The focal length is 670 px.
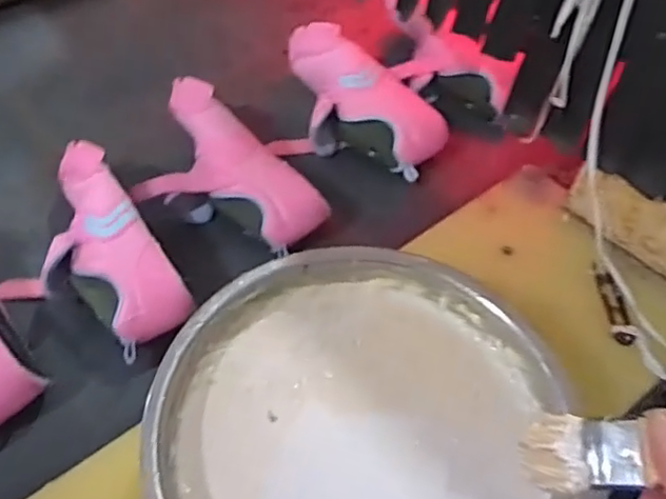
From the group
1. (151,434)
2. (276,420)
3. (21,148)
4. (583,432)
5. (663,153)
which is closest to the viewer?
(583,432)

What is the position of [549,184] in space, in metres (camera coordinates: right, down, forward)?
(0.256, -0.077, 0.811)

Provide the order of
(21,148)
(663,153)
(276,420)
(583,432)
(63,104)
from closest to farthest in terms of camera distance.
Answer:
(583,432) → (276,420) → (663,153) → (21,148) → (63,104)

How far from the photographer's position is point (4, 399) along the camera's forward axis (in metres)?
0.61

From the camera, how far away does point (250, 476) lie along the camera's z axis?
53.2 centimetres

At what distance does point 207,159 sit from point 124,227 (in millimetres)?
150

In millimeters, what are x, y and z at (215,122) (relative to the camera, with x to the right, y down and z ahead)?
(-146, -156, 814)

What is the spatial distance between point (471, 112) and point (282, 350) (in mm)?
517

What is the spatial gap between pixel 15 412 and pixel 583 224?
0.63m

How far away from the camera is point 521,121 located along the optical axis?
29.01 inches

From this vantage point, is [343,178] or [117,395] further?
[343,178]

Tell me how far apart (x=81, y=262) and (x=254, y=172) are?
0.737ft

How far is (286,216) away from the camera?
29.94 inches

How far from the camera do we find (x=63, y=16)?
1.08m

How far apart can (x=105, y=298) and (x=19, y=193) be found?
0.846 feet

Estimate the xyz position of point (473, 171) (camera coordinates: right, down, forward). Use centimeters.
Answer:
(19.1, -10.8, 92.7)

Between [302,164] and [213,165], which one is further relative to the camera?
[302,164]

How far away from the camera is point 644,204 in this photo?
697 mm

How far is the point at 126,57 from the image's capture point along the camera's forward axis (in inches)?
42.51

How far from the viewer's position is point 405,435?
1.828 feet

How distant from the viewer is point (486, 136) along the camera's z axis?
0.96 m

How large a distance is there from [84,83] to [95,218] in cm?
44.1

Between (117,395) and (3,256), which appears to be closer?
(117,395)
